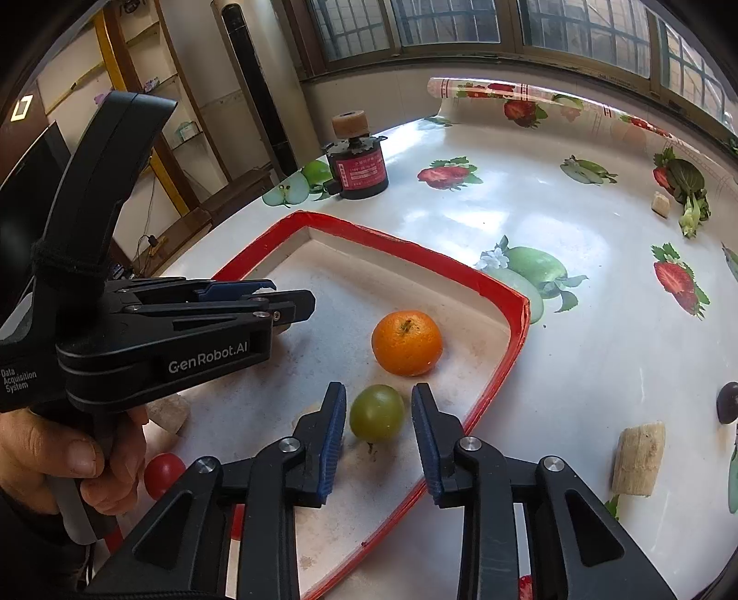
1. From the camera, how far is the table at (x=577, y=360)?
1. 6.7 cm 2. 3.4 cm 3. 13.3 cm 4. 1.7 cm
3.
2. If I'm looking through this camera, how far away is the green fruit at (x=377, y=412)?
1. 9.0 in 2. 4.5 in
2.
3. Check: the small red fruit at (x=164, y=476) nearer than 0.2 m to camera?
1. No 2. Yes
2.
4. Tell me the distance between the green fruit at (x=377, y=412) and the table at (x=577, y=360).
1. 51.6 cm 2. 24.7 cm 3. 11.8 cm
3.
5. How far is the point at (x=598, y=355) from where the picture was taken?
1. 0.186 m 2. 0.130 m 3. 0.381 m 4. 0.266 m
2.
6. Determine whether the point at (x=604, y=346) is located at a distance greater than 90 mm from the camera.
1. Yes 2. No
1.
